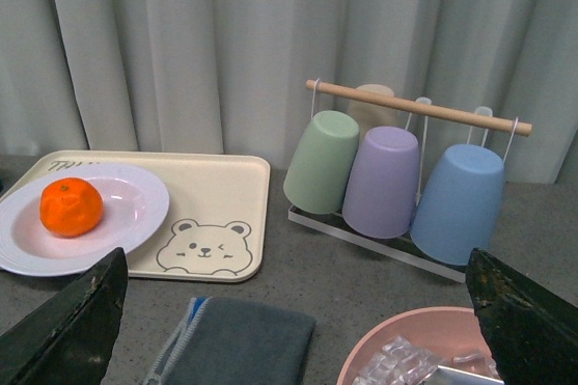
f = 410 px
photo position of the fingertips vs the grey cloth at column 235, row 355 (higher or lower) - Higher
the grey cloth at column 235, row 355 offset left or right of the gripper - Left: 3 cm
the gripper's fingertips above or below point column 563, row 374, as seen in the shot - Above
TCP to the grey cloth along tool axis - 16 cm
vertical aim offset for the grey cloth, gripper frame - Down: 26 cm
